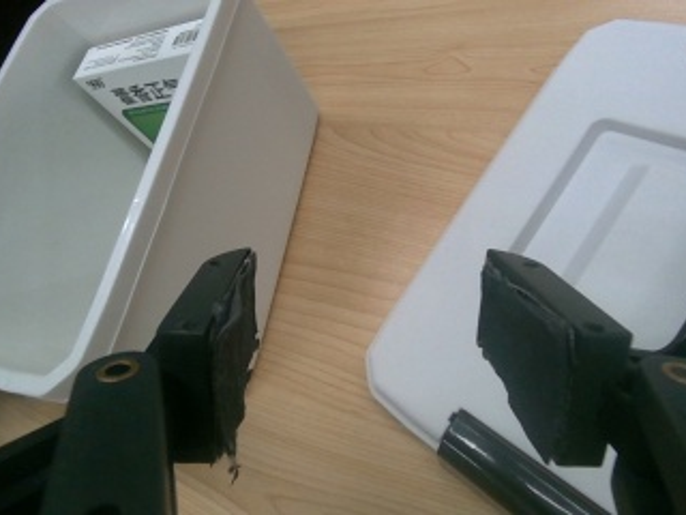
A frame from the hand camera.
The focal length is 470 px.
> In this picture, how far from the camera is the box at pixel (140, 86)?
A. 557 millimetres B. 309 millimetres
B. 309 millimetres
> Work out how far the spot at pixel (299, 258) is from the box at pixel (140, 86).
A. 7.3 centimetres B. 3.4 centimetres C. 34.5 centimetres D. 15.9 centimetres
D. 15.9 centimetres
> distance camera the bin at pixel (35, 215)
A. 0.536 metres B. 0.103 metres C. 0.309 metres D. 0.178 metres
C. 0.309 metres
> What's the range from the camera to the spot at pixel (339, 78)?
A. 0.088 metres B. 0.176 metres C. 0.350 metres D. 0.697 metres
C. 0.350 metres
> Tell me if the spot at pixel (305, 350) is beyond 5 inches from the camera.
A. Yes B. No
A. Yes
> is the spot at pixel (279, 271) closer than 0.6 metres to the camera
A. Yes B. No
A. Yes
